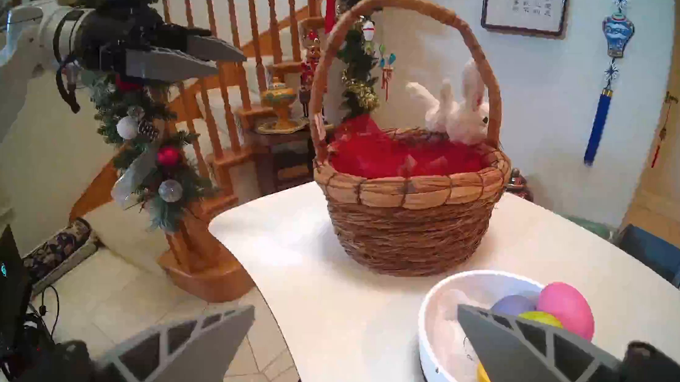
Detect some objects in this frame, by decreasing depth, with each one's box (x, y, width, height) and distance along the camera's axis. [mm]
1. red nutcracker figurine: [299, 31, 22, 86]; 1119 mm
2. blue tassel hanging ornament: [584, 59, 35, 107]; 1002 mm
3. white bunny plush: [405, 79, 55, 54]; 404 mm
4. white bunny plush: [446, 58, 43, 87]; 370 mm
5. plastic easter egg: [491, 295, 45, 21]; 235 mm
6. plastic easter egg: [537, 282, 58, 59]; 208 mm
7. plastic easter egg: [518, 311, 47, 18]; 190 mm

